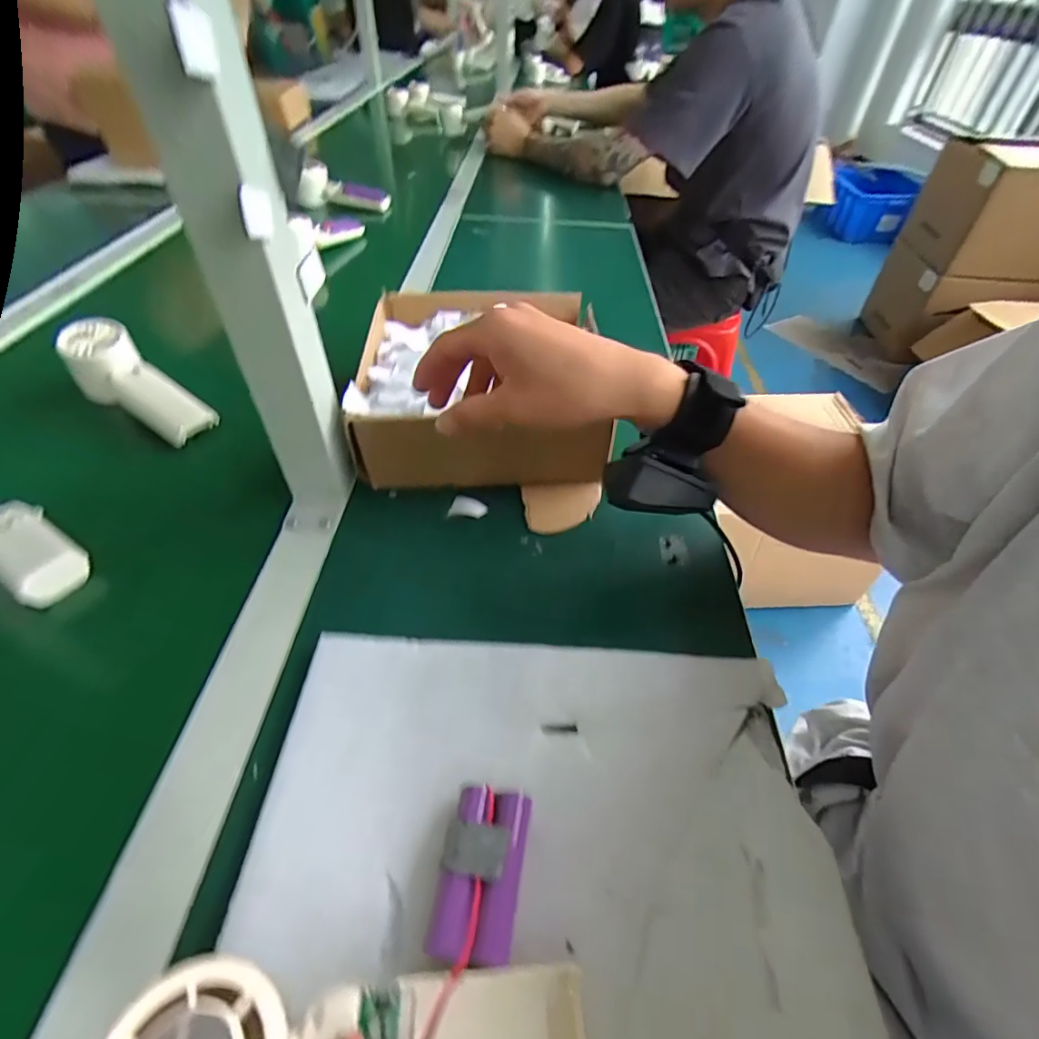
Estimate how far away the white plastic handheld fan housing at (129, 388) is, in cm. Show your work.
Endpoints: (65, 326), (189, 441)
Physical size: about 15.8 cm
Size in the image = sqrt((189 - 65)^2 + (441 - 326)^2) = 169 px
Focal length: about 520 px
Depth = focal length * physical size / size in the image = 520 * 15.8 / 169 = 48.6 cm
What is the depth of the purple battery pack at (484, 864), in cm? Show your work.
Endpoints: (482, 784), (456, 965)
Physical size: about 8.3 cm
Size in the image = sqrt((482 - 456)^2 + (965 - 784)^2) = 183 px
Depth = focal length * physical size / size in the image = 520 * 8.3 / 183 = 23.6 cm
